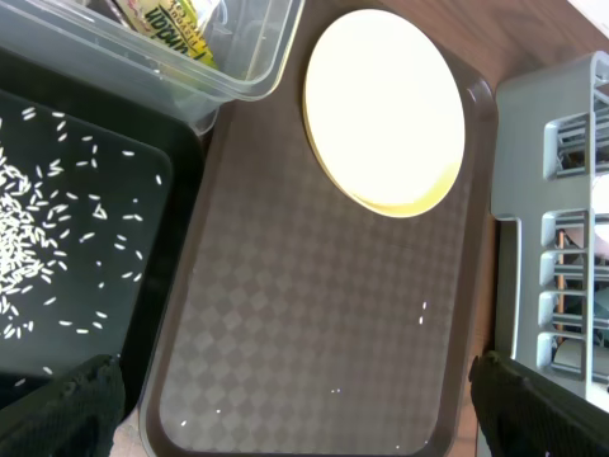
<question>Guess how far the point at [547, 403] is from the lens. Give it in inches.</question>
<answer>2.7</answer>
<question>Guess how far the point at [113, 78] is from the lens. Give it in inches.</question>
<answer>9.1</answer>
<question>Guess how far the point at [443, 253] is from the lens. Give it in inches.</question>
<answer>16.5</answer>
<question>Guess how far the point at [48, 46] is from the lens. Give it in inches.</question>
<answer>8.3</answer>
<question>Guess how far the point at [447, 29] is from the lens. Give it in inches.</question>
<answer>17.6</answer>
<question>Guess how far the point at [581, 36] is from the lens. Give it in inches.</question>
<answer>23.5</answer>
